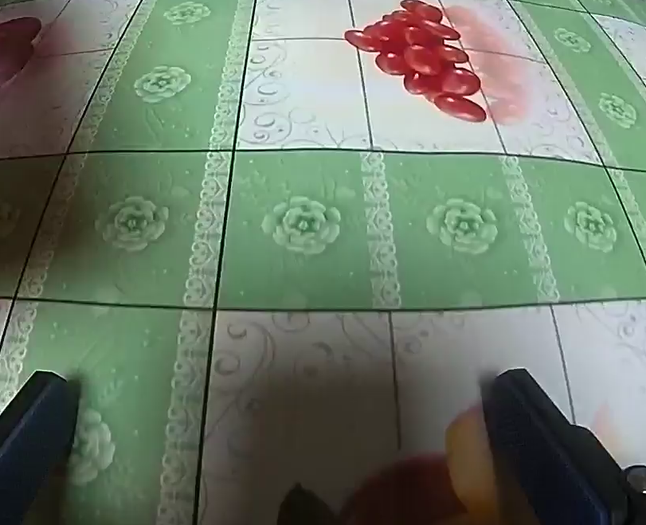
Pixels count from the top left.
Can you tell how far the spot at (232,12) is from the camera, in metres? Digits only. 0.207
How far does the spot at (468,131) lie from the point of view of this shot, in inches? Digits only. 6.6
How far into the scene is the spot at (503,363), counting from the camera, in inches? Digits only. 4.8
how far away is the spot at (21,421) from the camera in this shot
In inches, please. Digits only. 3.2
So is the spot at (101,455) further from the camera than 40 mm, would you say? yes
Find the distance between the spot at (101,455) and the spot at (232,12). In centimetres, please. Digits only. 19.5
